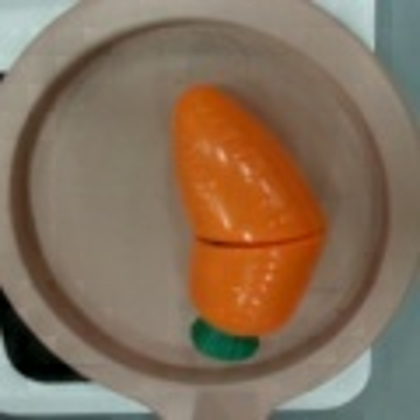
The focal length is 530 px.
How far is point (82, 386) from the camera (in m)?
0.201
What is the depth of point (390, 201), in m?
0.148
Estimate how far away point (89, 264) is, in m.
0.175
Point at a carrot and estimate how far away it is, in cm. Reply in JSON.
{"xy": [257, 225], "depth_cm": 13.1}
